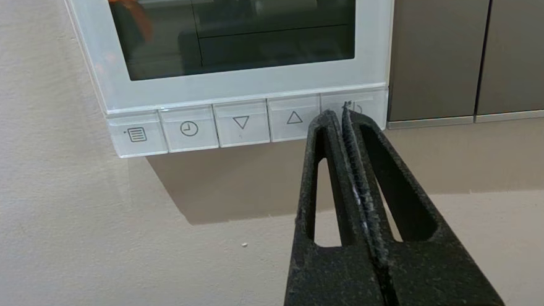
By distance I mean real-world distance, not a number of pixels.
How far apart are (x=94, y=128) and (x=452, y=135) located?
0.13m

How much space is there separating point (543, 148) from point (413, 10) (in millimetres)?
88

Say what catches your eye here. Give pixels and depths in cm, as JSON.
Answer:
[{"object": "white-framed control panel", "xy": [235, 87], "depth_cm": 11.3}, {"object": "light grey buttons", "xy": [241, 122], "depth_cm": 11.8}]

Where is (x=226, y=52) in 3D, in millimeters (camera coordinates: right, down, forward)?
(-12, -27, 108)

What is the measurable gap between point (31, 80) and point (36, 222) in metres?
0.06

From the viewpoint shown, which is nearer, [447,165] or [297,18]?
[297,18]

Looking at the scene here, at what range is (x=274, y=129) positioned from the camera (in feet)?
0.39

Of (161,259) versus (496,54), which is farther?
(161,259)

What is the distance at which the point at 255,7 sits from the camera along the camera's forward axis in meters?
0.10

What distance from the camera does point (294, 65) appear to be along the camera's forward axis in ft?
0.36

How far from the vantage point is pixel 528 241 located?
17.6 centimetres

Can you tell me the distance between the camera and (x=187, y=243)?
0.17 m

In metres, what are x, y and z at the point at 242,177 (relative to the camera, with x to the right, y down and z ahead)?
(-0.011, 0.009, 0.150)

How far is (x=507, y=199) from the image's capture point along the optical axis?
0.532 feet

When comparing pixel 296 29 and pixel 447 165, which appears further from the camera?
pixel 447 165

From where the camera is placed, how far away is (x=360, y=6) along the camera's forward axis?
103 mm

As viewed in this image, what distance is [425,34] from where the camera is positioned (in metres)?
0.11

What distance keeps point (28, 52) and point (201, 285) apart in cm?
11.4
